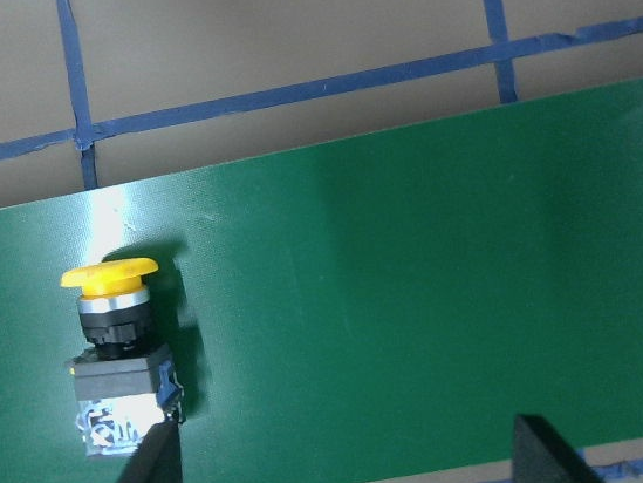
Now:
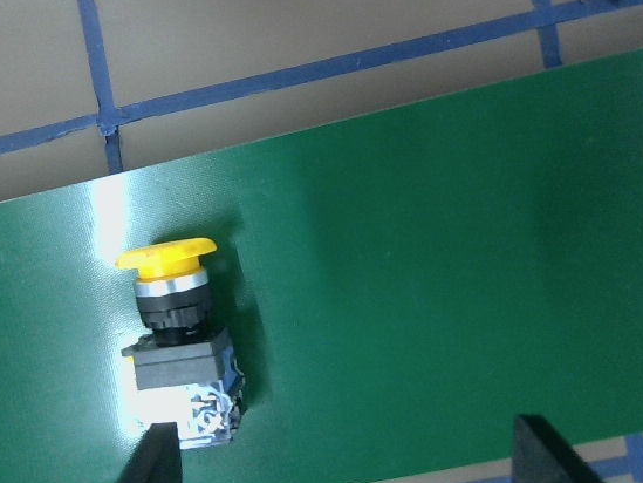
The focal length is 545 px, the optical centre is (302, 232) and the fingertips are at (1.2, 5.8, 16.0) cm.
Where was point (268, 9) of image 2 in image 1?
[243, 34]
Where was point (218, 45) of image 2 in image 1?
[193, 66]
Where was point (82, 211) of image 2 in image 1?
[41, 227]
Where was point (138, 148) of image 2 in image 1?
[112, 163]
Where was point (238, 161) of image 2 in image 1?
[190, 185]
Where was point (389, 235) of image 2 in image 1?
[328, 260]
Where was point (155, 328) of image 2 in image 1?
[95, 343]
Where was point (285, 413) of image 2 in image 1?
[221, 424]
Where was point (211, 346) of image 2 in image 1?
[147, 361]
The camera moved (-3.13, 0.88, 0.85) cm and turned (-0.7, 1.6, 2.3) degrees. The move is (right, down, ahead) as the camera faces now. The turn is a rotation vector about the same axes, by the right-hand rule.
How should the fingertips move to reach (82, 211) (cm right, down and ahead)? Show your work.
In image 1: (41, 227)
Lens distortion: small
With the camera's turn undone = (41, 227) rotated by (0.7, -1.6, -2.3) degrees = (22, 231)
Disparity in x = 22 − 82 = -60 px
Pixels from centre = 22 − 302 = -280 px
Depth = (focal length × move right − pixels from centre × move ahead) / disparity = (545 × (-3.13) − (-280) × 0.85) / (-60) = (-1705.85 − (-238)) / (-60) = -1467.85 / (-60) = 24.5 cm
Right of the camera = (x − centre x) × depth / focal length = (82 − 302) × 24.5 / 545 = -9.9 cm
Down from the camera = (y − centre y) × depth / focal length = (211 − 232) × 24.5 / 545 = -0.9 cm
From the fingertips = (right, down, depth) − fingertips = (-9.9, -0.9, 24.5) − (1.2, 5.8, 16.0) = (-11.1, -6.7, 8.5) cm
Would the fingertips close on that exact spot? no
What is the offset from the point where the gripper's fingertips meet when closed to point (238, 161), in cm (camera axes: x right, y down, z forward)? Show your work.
In image 1: (190, 185)
Lens distortion: small
With the camera's turn undone = (190, 185) rotated by (0.7, -1.6, -2.3) degrees = (172, 183)
Disparity in x = 172 − 238 = -66 px
Pixels from centre = 172 − 302 = -130 px
Depth = (focal length × move right − pixels from centre × move ahead) / disparity = (545 × (-3.13) − (-130) × 0.85) / (-66) = (-1705.85 − (-110.5)) / (-66) = -1595.35 / (-66) = 24.2 cm
Right of the camera = (x − centre x) × depth / focal length = (238 − 302) × 24.2 / 545 = -2.8 cm
Down from the camera = (y − centre y) × depth / focal length = (161 − 232) × 24.2 / 545 = -3.2 cm
From the fingertips = (right, down, depth) − fingertips = (-2.8, -3.2, 24.2) − (1.2, 5.8, 16.0) = (-4.0, -9.0, 8.2) cm
Would the fingertips close on that exact spot? no
